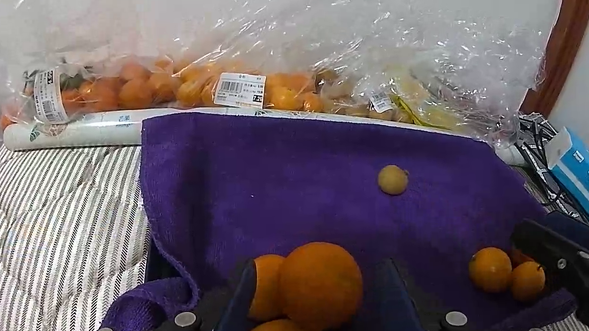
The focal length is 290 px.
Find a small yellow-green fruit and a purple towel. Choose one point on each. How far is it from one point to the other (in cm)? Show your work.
Small yellow-green fruit: at (393, 180), depth ≈ 24.6 cm
Purple towel: at (302, 182), depth ≈ 23.5 cm
Offset in the image plane ≈ 7.7 cm
Depth offset = 24.6 - 23.5 = 1.1 cm
Distance = sqrt(offset in the image plane^2 + depth offset^2) = sqrt(7.7^2 + 1.1^2) = 7.8 cm
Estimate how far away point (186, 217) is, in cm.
16.1
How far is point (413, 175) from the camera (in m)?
0.277
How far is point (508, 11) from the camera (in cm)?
38.6
